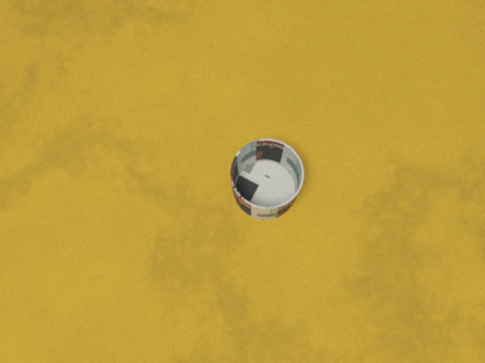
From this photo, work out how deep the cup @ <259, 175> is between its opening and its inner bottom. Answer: 3.9cm
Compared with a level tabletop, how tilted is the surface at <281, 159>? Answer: 86 deg
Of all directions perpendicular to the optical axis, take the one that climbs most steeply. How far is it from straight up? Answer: 74 deg
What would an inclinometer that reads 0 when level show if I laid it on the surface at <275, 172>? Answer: 0 deg
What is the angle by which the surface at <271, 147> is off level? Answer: 89 deg
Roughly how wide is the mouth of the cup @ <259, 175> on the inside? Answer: 4.5cm
